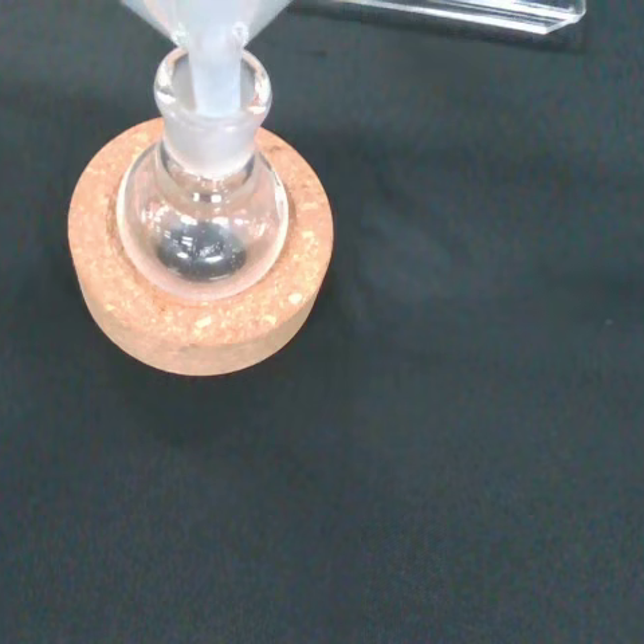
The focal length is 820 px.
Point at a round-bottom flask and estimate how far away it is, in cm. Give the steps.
Position in the image: (201, 200)
Edges: (126, 175), (275, 175)
Size in pixels = 275 − 126 = 149 px
Actual size ≈ 4.3 cm
Distance from the camera = focal length × actual size ÷ size in pixels = 820 × 4.3 ÷ 149 = 23.7 cm
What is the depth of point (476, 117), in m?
0.306
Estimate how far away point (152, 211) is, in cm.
23.0
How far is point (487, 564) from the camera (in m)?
0.244
